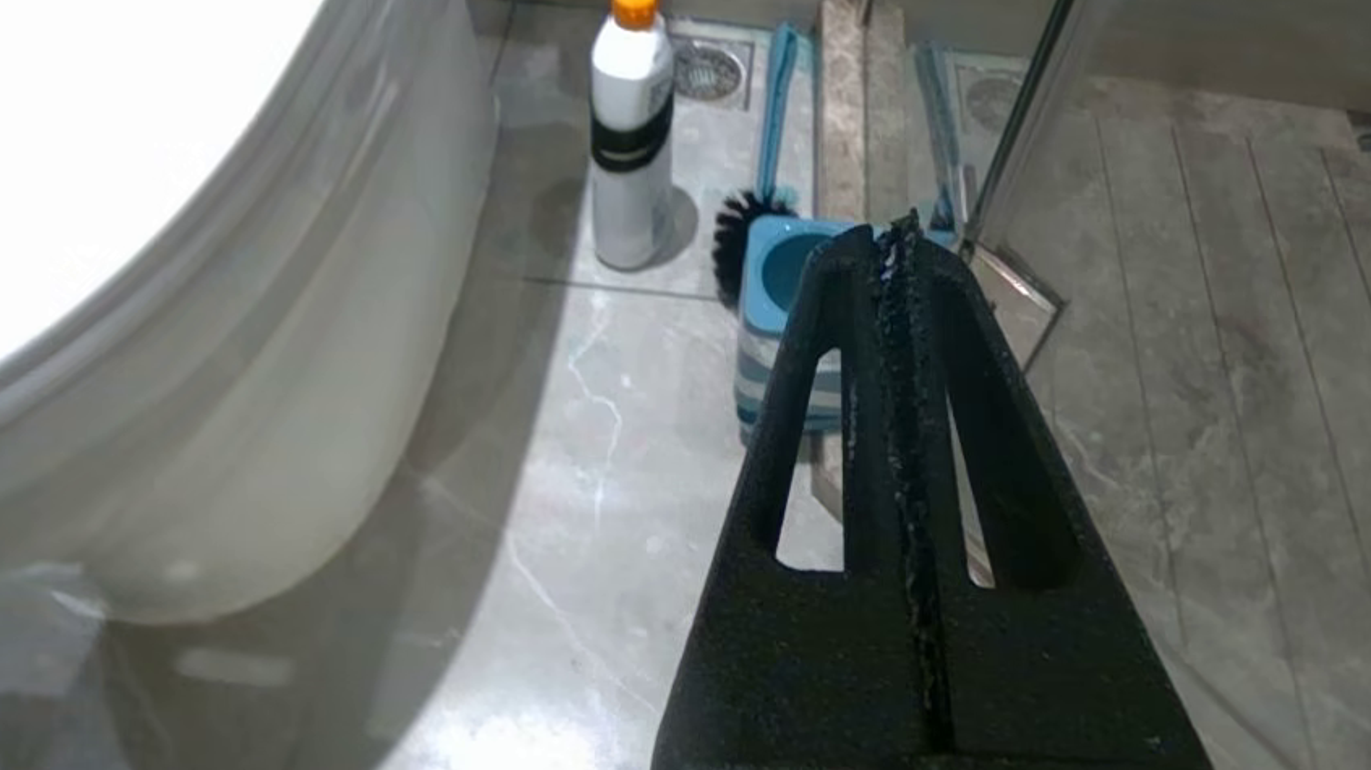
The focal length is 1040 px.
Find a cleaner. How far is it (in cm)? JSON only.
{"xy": [629, 128], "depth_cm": 79.2}
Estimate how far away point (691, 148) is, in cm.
99.3
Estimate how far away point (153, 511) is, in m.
0.52
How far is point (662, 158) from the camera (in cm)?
83.0
